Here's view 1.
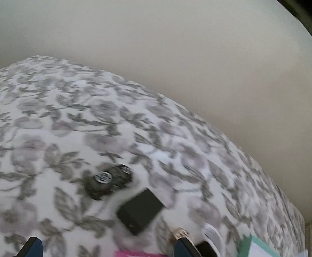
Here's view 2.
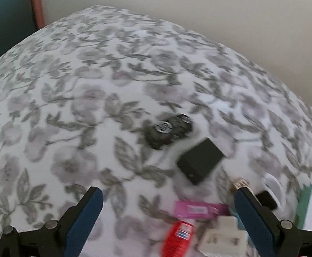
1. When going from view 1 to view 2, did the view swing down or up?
down
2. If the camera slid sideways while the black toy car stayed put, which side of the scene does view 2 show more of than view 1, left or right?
left
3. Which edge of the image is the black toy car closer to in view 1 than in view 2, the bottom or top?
bottom
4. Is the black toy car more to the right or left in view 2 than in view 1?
right
